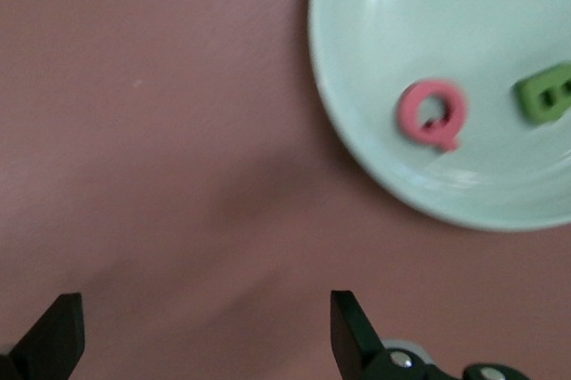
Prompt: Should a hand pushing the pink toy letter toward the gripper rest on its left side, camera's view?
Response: No.

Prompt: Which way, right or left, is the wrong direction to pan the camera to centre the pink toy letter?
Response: Left.

